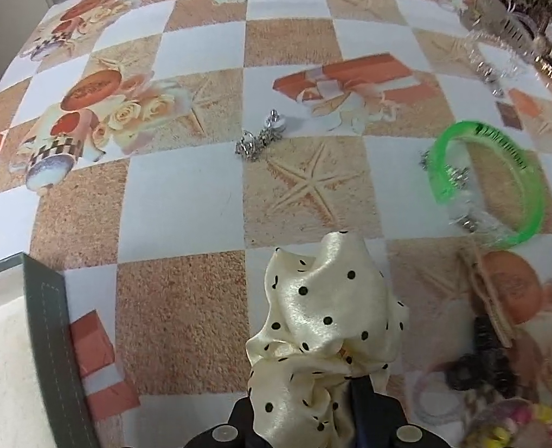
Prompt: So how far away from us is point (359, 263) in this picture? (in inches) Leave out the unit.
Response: 3.7

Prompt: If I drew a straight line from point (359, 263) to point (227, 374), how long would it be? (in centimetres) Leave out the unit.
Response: 8.1

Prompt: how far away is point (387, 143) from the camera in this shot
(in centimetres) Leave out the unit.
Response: 17.9

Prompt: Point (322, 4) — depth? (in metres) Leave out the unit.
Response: 0.241

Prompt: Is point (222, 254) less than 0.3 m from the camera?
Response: Yes.

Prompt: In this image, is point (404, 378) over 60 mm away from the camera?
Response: Yes.

